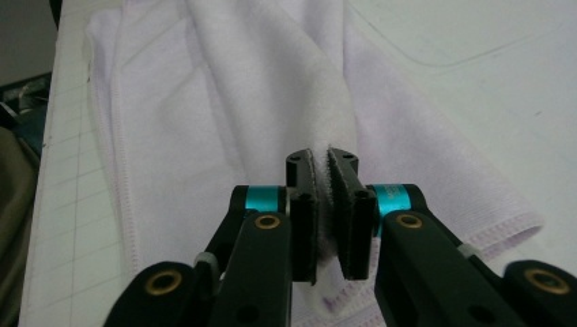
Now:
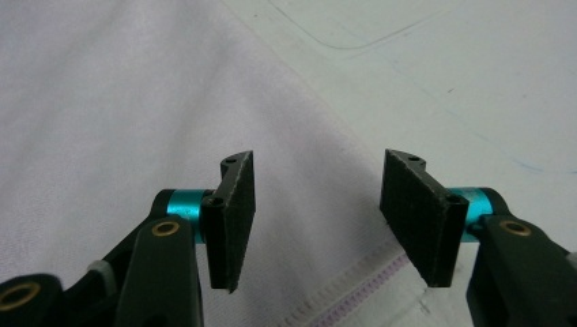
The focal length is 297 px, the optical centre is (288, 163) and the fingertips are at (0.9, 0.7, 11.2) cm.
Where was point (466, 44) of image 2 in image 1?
[559, 67]
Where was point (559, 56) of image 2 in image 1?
out of view
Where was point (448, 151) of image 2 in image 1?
[531, 171]
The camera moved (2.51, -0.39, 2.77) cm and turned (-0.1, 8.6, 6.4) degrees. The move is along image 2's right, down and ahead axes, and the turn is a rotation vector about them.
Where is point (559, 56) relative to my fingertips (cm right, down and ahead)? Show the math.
Match in image 1: out of view, so can't triangulate
Depth ≈ 18.5 cm
Right of the camera ≈ 17.1 cm
Down from the camera ≈ -6.7 cm
Offset = (right, down, depth) − fingertips = (17.1, -6.7, 18.5) − (0.9, 0.7, 11.2) = (16.2, -7.4, 7.3) cm
Between the fingers? no
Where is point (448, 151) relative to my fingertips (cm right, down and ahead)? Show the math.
Match in image 1: (531, 171)
Lens distortion: small
Without the rotation = (531, 171) rotated by (0.1, -8.6, -6.4) degrees = (464, 148)
Parallax in x = 464 − 448 = 16 px
Pixels from centre = 464 − 288 = 176 px
Depth = (focal length × move right − pixels from centre × move ahead) / parallax = (297 × 2.51 − 176 × 2.77) / 16 = (745.47 − 487.52) / 16 = 257.95 / 16 = 16.1 cm
Right of the camera = (x − centre x) × depth / focal length = (448 − 288) × 16.1 / 297 = 8.7 cm
Down from the camera = (y − centre y) × depth / focal length = (151 − 163) × 16.1 / 297 = -0.7 cm
Offset = (right, down, depth) − fingertips = (8.7, -0.7, 16.1) − (0.9, 0.7, 11.2) = (7.8, -1.4, 4.9) cm
Between the fingers? no
